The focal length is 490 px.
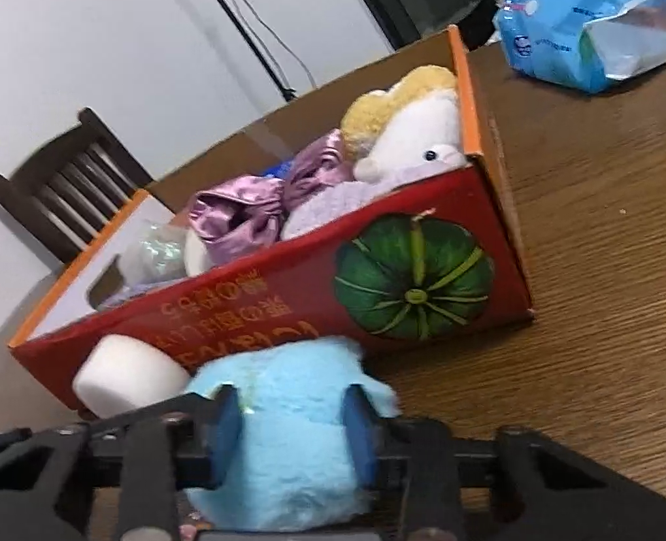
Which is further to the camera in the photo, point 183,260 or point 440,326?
point 183,260

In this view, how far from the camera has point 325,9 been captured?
160.3 centimetres

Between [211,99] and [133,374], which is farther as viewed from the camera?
[211,99]

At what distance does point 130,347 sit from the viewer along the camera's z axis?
8.45 inches

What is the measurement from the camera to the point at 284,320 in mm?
196

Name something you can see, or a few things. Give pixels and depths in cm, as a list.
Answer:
- red box (265,296): 18.8 cm

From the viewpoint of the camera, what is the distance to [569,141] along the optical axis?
0.828 feet

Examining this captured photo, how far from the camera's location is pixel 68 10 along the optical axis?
113.8 centimetres

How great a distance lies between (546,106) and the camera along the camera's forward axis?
299 mm

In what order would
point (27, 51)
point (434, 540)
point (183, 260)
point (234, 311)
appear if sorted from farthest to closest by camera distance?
point (27, 51), point (183, 260), point (234, 311), point (434, 540)

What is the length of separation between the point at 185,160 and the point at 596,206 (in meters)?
1.40

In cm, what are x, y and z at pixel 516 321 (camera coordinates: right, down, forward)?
(7.2, 1.9, 17.9)

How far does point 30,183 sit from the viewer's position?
858 mm

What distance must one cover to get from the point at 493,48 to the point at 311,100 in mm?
230

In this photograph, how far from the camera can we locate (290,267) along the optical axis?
0.579 ft

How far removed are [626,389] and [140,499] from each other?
14.0 centimetres

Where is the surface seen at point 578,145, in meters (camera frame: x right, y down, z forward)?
(0.140, -0.071, 0.246)

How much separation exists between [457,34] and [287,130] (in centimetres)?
16.5
